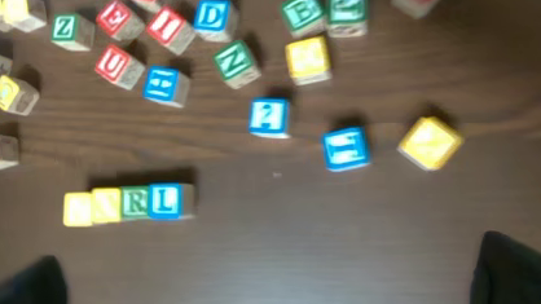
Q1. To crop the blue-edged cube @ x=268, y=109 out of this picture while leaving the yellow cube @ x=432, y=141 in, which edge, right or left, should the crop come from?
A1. left

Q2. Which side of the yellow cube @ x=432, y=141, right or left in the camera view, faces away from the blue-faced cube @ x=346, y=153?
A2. right

